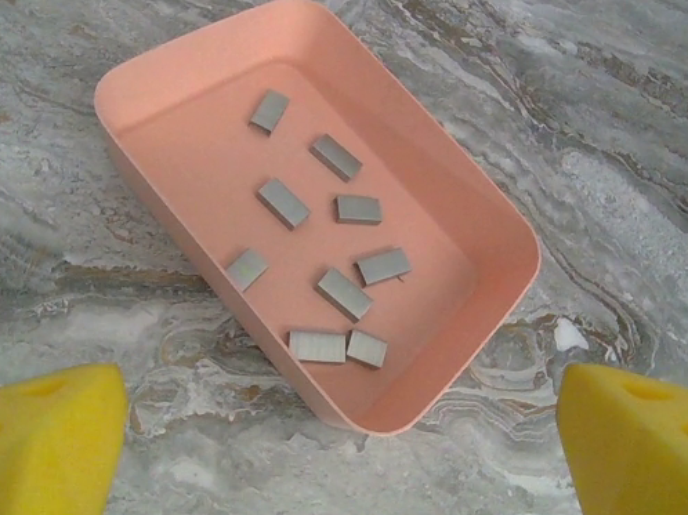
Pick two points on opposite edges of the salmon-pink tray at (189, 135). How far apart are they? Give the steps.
Actual span ≈ 18.3 cm
Edge pixels: (184, 35), (464, 368)
Span in pixels = sqrt((464 - 184)^2 + (368 - 35)^2) = 435 px
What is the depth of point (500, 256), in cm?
27.1
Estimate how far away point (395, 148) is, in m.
0.288
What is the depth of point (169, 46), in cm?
23.3
